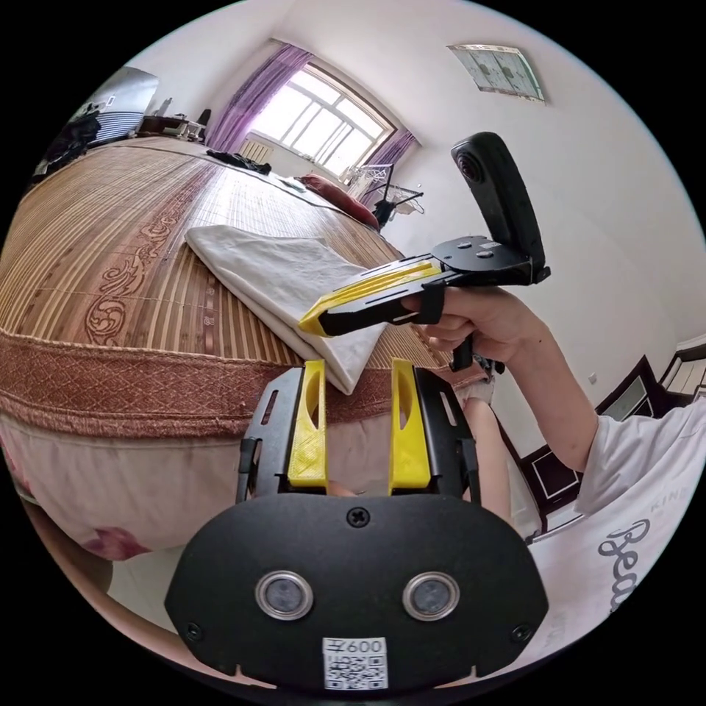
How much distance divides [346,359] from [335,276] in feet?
0.903

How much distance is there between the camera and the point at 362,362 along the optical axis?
32.9 cm

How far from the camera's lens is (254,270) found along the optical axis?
0.300 m

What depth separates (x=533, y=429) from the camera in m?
2.350

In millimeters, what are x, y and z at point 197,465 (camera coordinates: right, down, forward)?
(-133, 88, 130)

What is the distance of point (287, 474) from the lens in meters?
0.066

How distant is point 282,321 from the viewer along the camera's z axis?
0.275 metres

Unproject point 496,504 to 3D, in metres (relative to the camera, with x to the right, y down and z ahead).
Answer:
(0.325, 0.336, 0.344)

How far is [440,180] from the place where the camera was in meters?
3.092

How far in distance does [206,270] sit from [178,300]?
0.087 meters

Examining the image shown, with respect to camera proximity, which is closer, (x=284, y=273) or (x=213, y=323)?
(x=213, y=323)

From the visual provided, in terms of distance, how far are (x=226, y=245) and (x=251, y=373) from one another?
25.1cm

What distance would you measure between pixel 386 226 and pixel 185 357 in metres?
5.116

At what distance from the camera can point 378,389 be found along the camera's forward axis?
1.084 ft

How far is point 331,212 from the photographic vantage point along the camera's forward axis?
109.3 cm

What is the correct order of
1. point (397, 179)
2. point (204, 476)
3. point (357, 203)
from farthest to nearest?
point (397, 179) → point (357, 203) → point (204, 476)

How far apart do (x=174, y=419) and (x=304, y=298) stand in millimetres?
267

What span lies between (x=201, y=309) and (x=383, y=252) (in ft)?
3.994

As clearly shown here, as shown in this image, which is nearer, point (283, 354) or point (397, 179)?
point (283, 354)

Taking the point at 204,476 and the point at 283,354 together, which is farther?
the point at 283,354

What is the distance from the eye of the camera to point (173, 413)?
5.13 inches

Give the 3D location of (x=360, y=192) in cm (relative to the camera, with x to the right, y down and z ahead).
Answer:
(8.2, -328.7, 332.0)

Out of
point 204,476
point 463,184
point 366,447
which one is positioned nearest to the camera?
point 204,476
